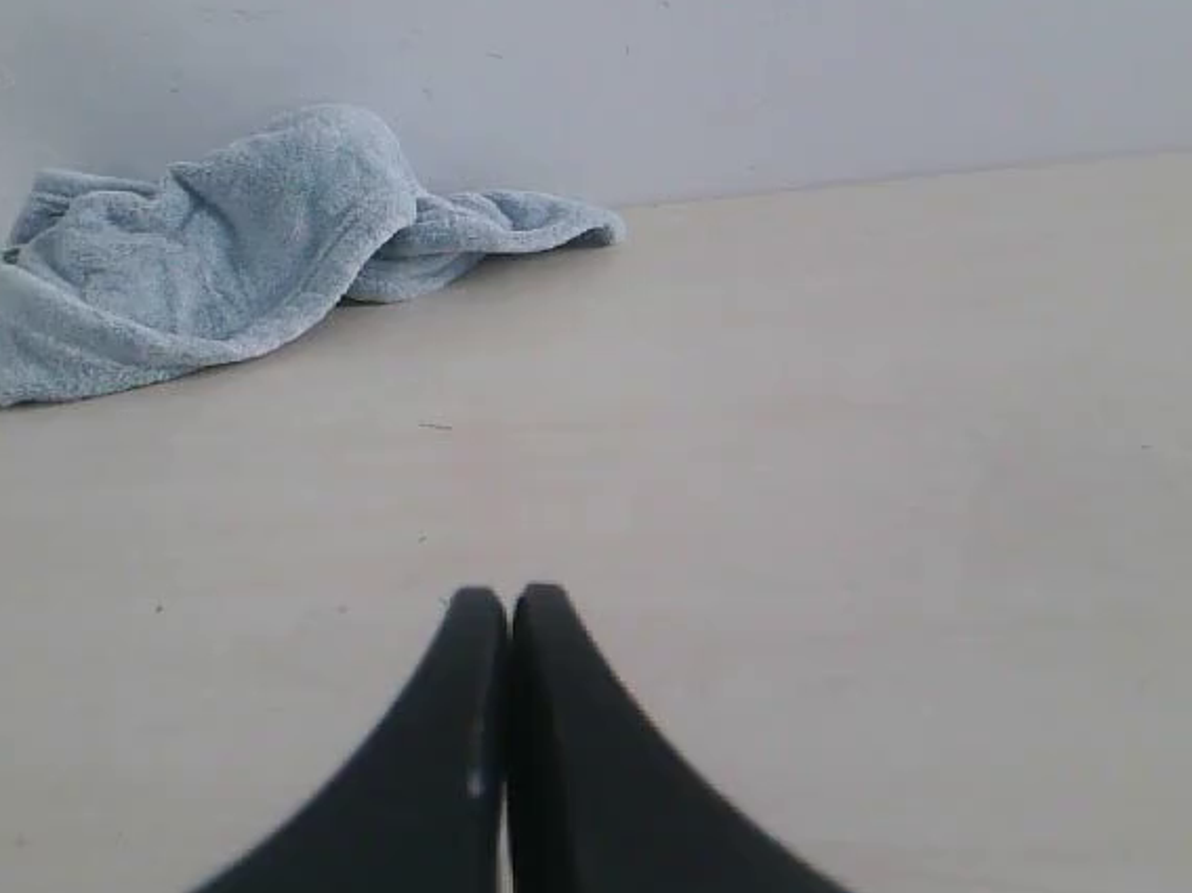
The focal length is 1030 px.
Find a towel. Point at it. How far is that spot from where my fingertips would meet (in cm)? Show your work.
Where the fingertips would meet: pixel (511, 662), depth: about 12.0 cm
Towel: pixel (202, 251), depth: about 59.6 cm
Forward = object depth - fingertip depth = 59.6 - 12.0 = 47.6 cm
Right of the fingertips: about -17.9 cm
Down from the fingertips: about -11.0 cm
Distance = sqrt(forward^2 + right^2 + down^2) = sqrt(47.6^2 + (-17.9)^2 + (-11.0)^2) = 52.0 cm
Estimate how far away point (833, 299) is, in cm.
52.9
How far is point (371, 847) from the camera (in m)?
0.068
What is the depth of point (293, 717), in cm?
34.9
